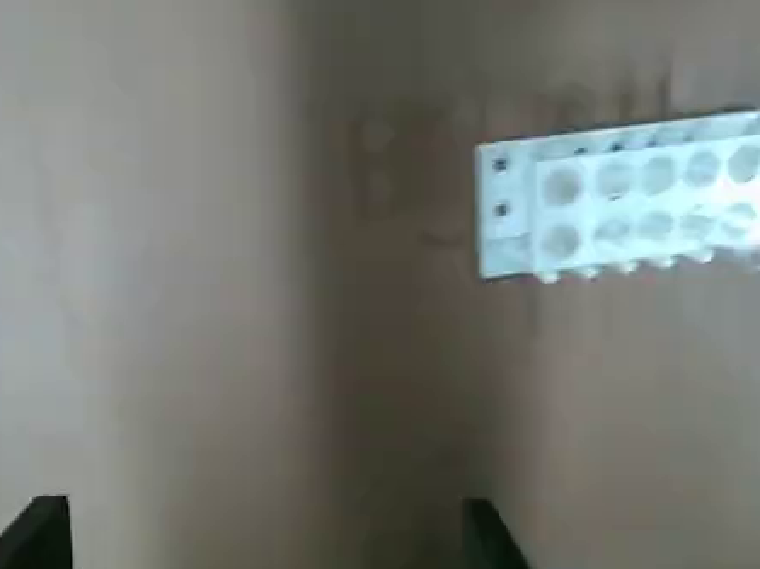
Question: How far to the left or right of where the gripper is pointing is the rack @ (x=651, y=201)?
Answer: right by 214 millimeters

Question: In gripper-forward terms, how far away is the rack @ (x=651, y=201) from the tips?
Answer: 257 millimeters

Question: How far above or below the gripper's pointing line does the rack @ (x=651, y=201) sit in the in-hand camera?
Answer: up by 75 millimeters

